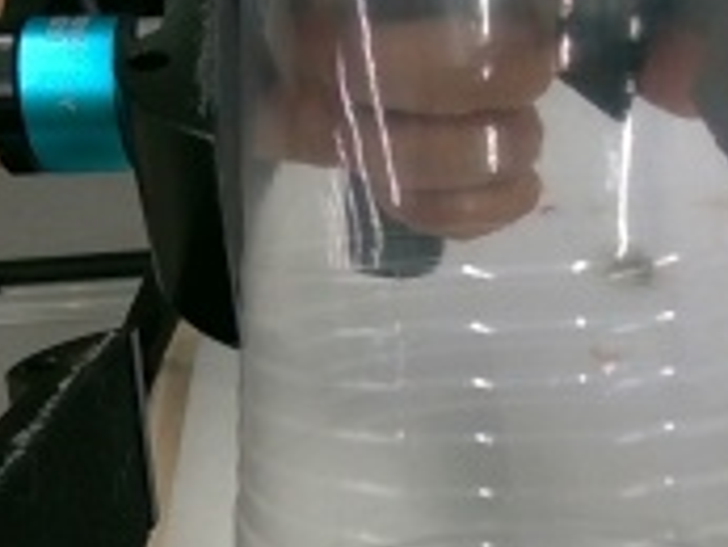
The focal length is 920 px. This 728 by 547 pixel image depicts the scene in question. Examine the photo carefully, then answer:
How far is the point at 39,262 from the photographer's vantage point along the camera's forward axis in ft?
5.867

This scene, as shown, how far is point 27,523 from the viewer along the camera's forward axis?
0.071 meters

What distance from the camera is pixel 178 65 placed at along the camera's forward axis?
7.7cm

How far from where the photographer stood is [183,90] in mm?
74
